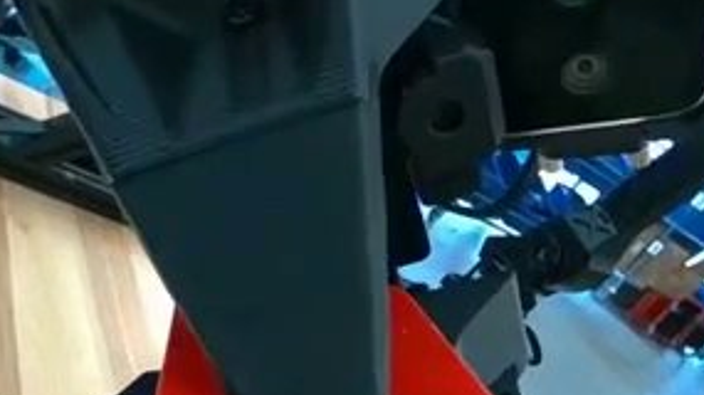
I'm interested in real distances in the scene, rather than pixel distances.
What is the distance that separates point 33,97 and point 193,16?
59.2cm

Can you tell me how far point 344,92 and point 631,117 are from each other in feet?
0.323

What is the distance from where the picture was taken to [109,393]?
39.5cm

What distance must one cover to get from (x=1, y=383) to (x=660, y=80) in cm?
30.7

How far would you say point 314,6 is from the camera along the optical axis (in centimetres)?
9.5

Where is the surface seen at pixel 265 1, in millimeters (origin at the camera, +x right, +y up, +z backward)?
(-11, 23, -97)

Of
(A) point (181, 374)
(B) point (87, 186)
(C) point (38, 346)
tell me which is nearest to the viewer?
(A) point (181, 374)

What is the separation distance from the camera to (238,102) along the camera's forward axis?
0.292 feet

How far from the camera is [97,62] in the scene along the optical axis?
0.316 ft

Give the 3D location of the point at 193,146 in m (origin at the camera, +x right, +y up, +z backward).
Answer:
(-0.017, 0.005, -0.087)

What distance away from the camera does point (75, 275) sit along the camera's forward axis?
47.0cm

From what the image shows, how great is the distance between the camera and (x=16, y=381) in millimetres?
356

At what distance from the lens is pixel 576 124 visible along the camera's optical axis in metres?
0.171

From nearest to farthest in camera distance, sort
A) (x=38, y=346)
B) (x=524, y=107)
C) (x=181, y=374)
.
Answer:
1. (x=181, y=374)
2. (x=524, y=107)
3. (x=38, y=346)

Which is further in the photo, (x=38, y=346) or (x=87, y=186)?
(x=87, y=186)

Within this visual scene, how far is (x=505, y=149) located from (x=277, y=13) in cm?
9.2

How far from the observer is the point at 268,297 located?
76 millimetres

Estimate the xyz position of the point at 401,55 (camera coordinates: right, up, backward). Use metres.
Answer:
(0.008, 0.026, -0.152)

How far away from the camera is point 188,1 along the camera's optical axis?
0.325 ft

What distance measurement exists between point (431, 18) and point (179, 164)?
80mm

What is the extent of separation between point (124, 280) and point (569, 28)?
1.311ft
